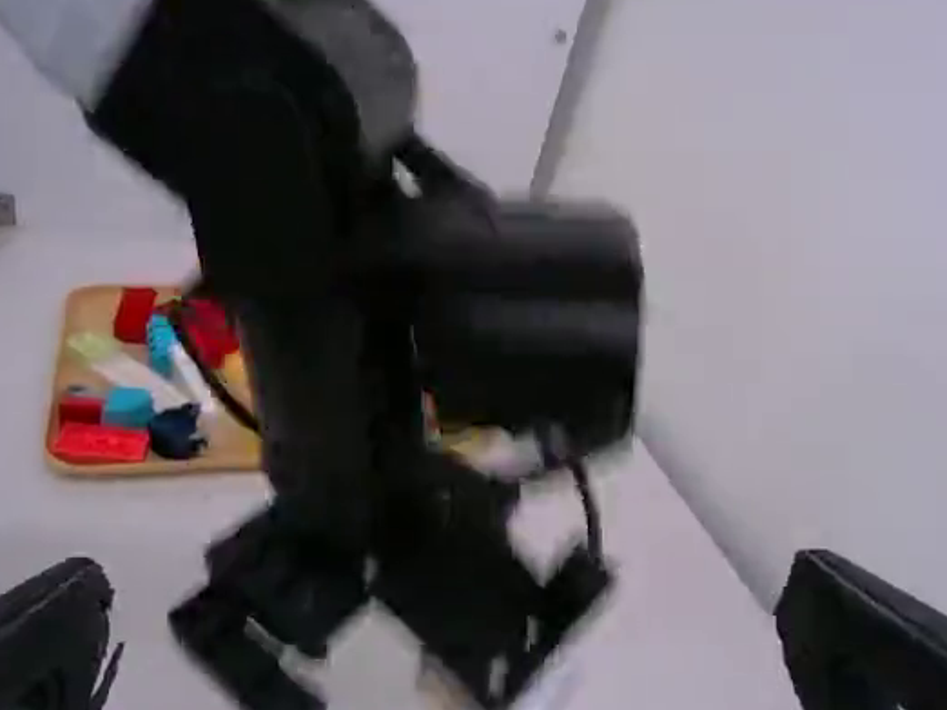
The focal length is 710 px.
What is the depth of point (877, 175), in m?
0.527
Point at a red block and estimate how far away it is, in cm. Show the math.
Pixel: (82, 443)
Opposite edges: (55, 442), (147, 442)
Size in pixels = 147 - 55 = 92 px
True size ≈ 6.6 cm
Depth = focal length * true size / size in pixels = 710 * 6.6 / 92 = 50.9 cm
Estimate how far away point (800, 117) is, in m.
0.594
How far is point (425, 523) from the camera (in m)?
0.264
